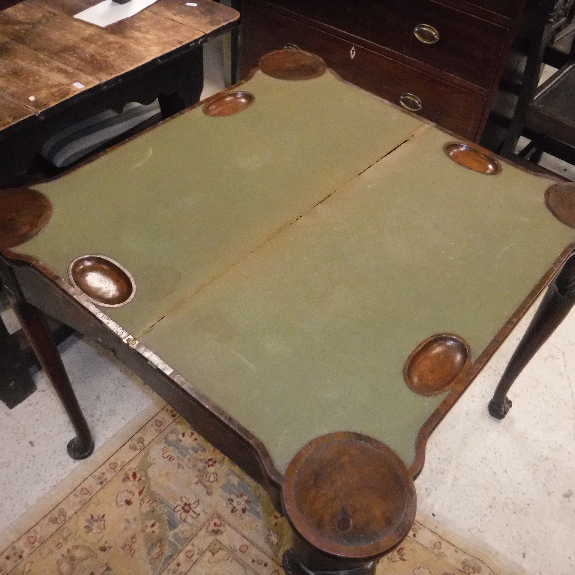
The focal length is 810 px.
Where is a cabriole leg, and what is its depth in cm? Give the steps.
Location: (50, 362)
Edges: (2, 263), (90, 454)
Size in pixels = √((90 - 2)² + (454 - 263)²) = 210 px
Real size ≈ 48.0 cm
Distance = focal length · real size / size in pixels = 810 · 48.0 / 210 = 185.1 cm
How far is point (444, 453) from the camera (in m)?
2.240
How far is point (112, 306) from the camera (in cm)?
151.7
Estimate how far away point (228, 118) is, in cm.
194.0
